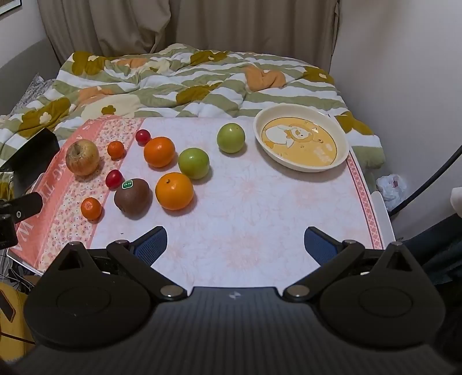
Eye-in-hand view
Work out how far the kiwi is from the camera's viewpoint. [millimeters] 295 mm.
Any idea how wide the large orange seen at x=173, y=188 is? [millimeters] 56 mm.
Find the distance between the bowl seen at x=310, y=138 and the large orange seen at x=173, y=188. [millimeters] 299 mm.
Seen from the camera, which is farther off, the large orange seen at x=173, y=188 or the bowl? The bowl.
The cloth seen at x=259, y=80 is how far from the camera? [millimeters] 929 mm.
